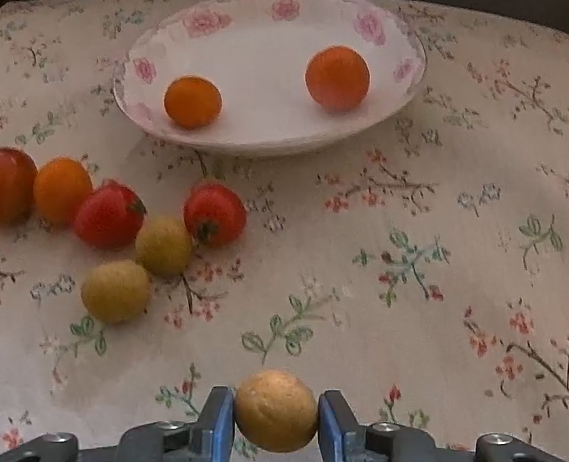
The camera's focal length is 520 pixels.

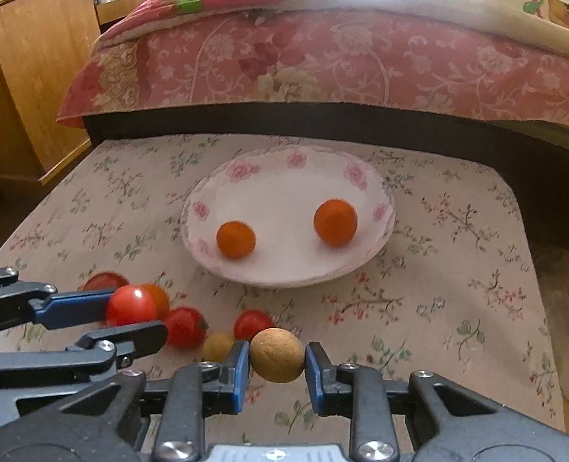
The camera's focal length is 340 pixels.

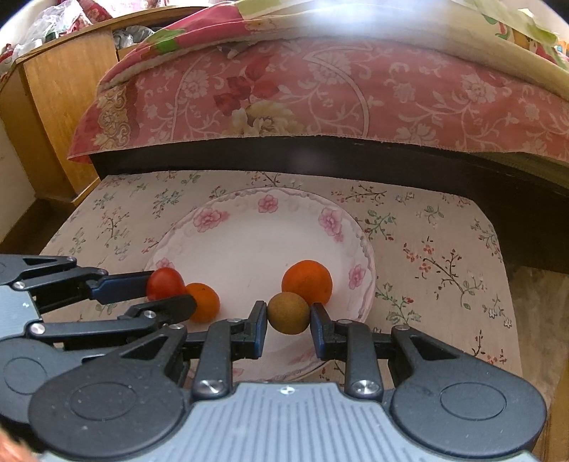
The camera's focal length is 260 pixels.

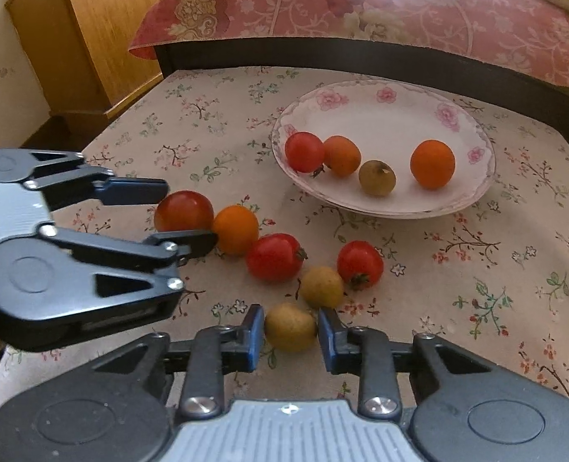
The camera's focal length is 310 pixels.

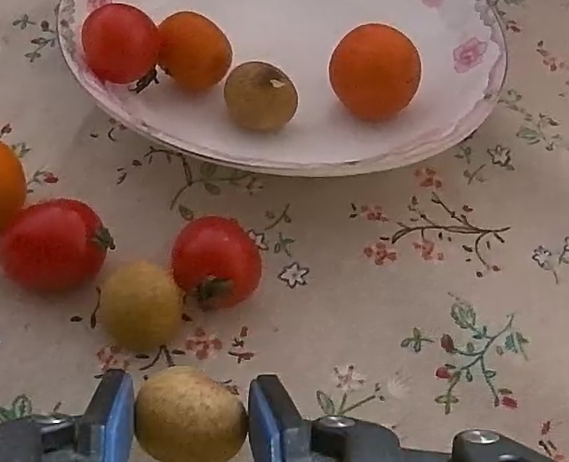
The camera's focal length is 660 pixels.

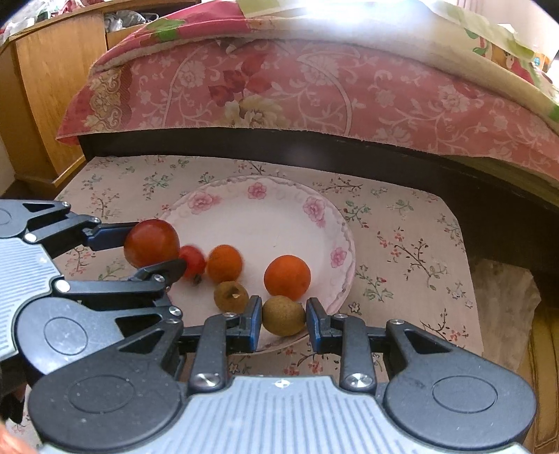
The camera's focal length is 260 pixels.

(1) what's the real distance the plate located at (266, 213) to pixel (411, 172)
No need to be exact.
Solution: 19 centimetres
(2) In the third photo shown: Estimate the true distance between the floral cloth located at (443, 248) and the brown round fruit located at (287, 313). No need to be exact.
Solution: 17 centimetres
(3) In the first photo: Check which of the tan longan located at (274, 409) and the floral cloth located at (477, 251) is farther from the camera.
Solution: the floral cloth
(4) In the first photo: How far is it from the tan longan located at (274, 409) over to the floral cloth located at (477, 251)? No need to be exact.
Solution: 14 centimetres
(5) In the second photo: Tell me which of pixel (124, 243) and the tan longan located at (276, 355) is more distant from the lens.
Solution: pixel (124, 243)
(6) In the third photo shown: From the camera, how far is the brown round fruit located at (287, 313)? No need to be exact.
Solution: 13 centimetres
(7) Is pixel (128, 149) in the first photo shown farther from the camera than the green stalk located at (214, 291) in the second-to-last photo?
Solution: yes
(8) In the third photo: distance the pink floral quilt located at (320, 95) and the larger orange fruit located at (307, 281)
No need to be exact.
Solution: 20 centimetres
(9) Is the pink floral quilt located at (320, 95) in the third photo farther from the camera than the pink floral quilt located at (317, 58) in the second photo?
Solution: no
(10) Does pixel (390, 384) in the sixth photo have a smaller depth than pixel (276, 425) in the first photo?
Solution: yes
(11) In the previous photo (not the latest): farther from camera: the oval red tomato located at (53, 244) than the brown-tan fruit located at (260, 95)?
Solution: no
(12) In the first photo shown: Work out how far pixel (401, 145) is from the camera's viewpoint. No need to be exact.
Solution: 28 centimetres
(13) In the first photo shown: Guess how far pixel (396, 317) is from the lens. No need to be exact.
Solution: 21 centimetres
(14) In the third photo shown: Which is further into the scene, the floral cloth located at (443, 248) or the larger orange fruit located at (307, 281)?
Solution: the floral cloth
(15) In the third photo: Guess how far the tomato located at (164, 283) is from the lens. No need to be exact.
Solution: 16 centimetres
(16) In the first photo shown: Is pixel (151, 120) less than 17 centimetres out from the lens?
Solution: no
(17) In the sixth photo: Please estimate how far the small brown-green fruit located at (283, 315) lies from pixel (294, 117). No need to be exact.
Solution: 24 centimetres
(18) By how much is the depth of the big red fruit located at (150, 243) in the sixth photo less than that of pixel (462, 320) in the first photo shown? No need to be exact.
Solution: 4 centimetres
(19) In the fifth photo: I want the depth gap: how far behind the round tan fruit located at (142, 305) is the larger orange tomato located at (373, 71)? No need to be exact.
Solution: 5 centimetres
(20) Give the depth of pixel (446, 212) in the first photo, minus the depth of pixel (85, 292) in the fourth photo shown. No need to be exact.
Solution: 15 centimetres
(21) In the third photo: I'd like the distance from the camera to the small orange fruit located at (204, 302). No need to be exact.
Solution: 18 centimetres
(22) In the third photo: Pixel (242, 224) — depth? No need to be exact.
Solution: 25 centimetres
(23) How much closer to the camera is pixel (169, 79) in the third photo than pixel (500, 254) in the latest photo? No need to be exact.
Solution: 6 centimetres
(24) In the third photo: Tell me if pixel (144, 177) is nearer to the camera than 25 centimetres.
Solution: no
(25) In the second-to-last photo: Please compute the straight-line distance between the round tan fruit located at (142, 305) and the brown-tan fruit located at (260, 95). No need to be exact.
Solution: 9 centimetres
